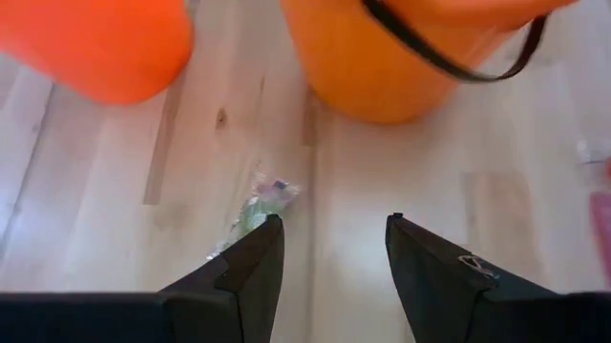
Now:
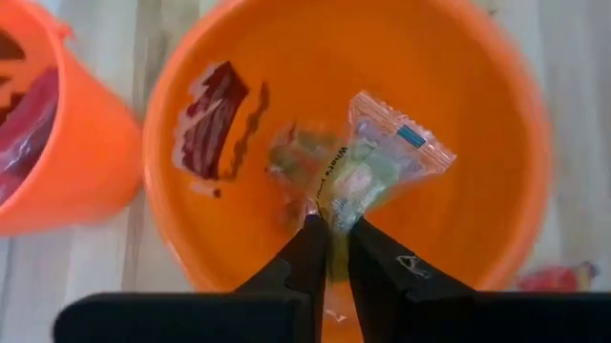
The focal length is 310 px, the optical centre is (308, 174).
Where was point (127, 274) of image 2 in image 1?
[158, 154]
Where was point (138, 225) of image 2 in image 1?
[175, 106]
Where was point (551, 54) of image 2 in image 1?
out of view
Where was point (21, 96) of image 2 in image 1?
out of view
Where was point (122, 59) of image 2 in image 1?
out of view
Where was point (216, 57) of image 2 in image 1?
out of view
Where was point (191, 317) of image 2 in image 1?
on the gripper
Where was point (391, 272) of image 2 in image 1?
on the gripper
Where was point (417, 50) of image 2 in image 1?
out of view
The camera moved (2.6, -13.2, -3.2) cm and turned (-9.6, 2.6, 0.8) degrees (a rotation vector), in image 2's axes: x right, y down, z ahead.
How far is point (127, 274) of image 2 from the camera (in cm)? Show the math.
In image 1: (158, 154)
Lens distortion: small
With the camera's turn undone = (158, 154) rotated by (9.6, -2.6, -0.8) degrees = (135, 102)
Disparity in y = 102 - 274 = -172 px
Pixels from centre = 102 - 174 = -72 px
Depth = (focal length × move down - pixels from centre × move ahead) / disparity = (310 × (-13.2) - (-72) × (-3.2)) / (-172) = (-4092 - 230.4) / (-172) = -4322.4 / (-172) = 25.1 cm
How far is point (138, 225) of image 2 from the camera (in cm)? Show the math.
In image 1: (175, 106)
Lens distortion: small
With the camera's turn undone = (175, 106) rotated by (9.6, -2.6, -0.8) degrees = (149, 49)
Disparity in y = 49 - 225 = -176 px
Pixels from centre = 49 - 174 = -125 px
Depth = (focal length × move down - pixels from centre × move ahead) / disparity = (310 × (-13.2) - (-125) × (-3.2)) / (-176) = (-4092 - 400) / (-176) = -4492 / (-176) = 25.5 cm
